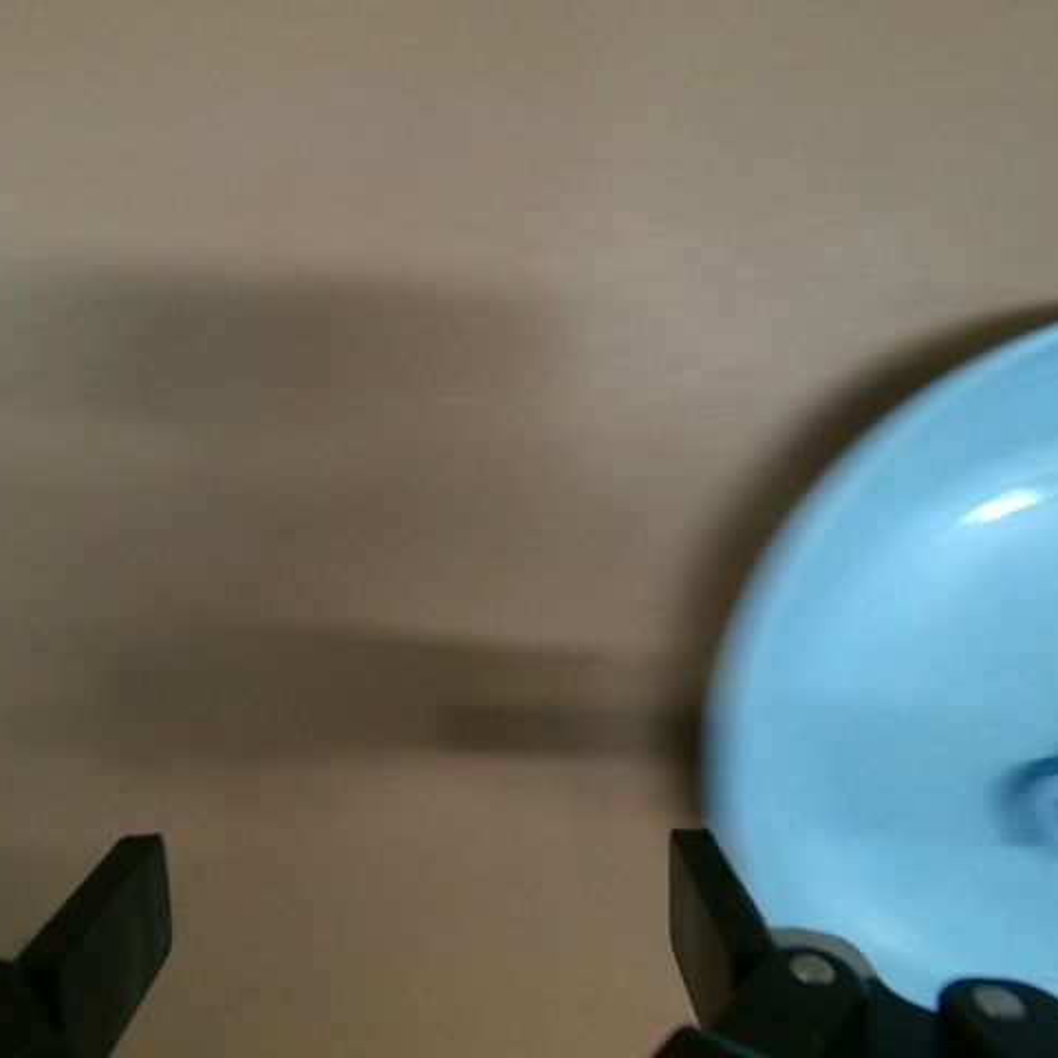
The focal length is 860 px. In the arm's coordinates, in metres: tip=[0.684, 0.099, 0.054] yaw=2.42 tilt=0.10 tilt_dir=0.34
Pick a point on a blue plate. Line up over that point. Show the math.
Blue plate: at (944, 695)
Going straight down, the gripper lands at: (442, 725)
Error right in the picture ≈ 0.123 m
Error up in the picture ≈ 0.010 m
Picture right, in the arm's axes = (cos(yaw), sin(yaw)) = (cos(2.42), sin(2.42)) = (-0.751, 0.661)
Picture up, in the arm's axes = (-sin(yaw), cos(yaw)) = (-0.661, -0.751)
Move = error right · picture right + error up · picture up = 0.123 · (-0.751, 0.661) + 0.010 · (-0.661, -0.751) = (-0.099, 0.074) m
Goal = tip + move = (0.684, 0.099) + (-0.099, 0.074) = (0.585, 0.173) m
Distance to move = √((-0.099)² + 0.074²) = 0.124 m
Lined up to begin with (within 0.02 m)? 0.124 ≥ 0.02, so no
